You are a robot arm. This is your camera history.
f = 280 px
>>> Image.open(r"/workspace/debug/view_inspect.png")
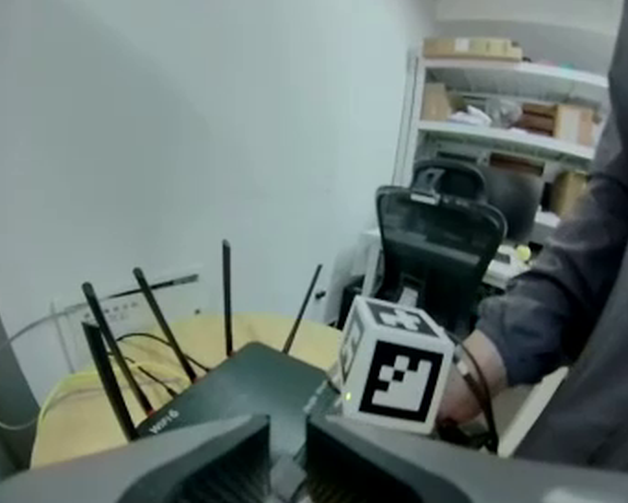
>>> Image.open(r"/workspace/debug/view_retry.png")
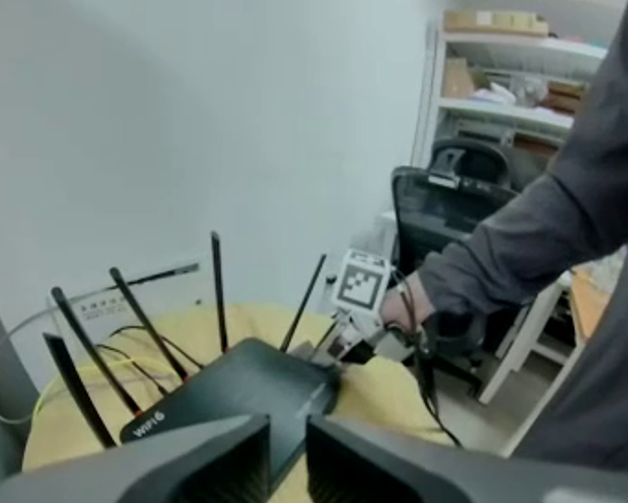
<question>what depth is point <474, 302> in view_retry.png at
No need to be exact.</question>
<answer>35 cm.</answer>
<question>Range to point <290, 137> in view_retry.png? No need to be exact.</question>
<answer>72 cm.</answer>
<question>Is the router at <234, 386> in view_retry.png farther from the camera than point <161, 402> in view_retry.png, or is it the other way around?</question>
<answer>The router at <234, 386> in view_retry.png.</answer>
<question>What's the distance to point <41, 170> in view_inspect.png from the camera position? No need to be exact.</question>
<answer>31 cm.</answer>
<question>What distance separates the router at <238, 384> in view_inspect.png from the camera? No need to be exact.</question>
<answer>34 cm.</answer>
